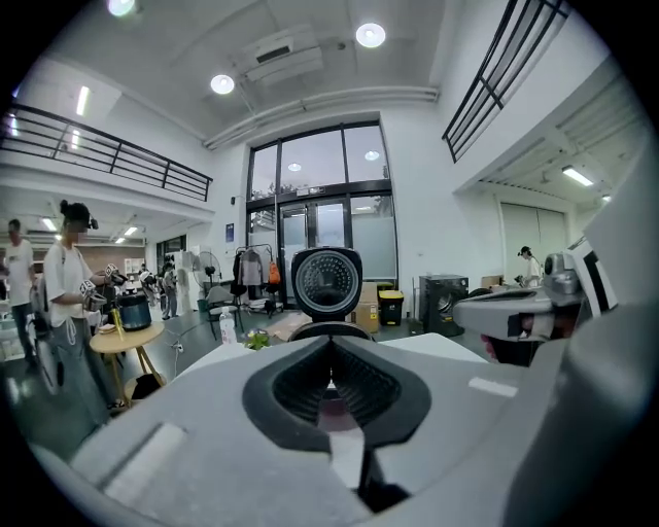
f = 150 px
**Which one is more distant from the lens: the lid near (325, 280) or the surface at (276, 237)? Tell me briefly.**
The surface at (276, 237), by depth.

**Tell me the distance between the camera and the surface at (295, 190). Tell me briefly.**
330 centimetres from the camera.

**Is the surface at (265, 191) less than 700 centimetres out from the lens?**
yes

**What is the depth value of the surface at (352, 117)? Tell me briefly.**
283 centimetres or so.

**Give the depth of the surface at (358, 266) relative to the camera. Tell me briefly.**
The camera is 55 centimetres from the surface at (358, 266).

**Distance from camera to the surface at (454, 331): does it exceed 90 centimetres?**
yes

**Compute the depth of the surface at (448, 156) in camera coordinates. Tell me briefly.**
Looks like 232 centimetres.

